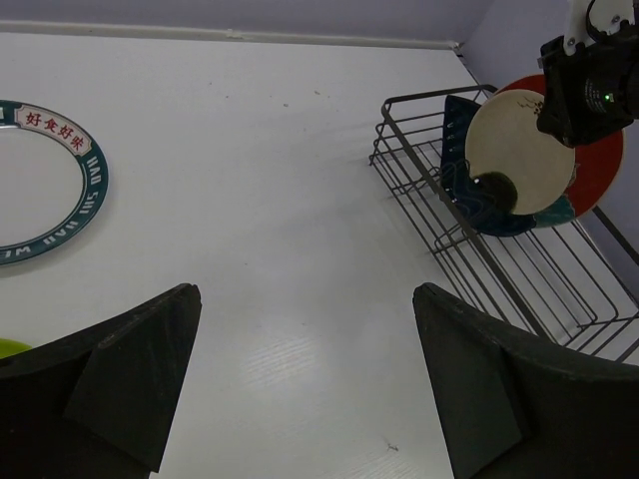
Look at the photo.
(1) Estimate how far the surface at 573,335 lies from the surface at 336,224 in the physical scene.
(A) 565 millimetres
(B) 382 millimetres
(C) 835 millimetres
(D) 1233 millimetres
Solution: B
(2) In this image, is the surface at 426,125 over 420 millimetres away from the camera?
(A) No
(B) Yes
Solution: B
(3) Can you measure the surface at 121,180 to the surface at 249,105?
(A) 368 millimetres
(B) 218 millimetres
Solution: B
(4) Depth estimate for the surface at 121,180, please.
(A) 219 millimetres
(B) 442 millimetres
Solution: B
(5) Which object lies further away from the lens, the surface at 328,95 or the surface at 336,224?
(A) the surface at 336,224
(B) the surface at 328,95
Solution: B
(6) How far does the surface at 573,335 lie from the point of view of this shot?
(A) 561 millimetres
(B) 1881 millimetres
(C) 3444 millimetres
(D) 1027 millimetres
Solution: A
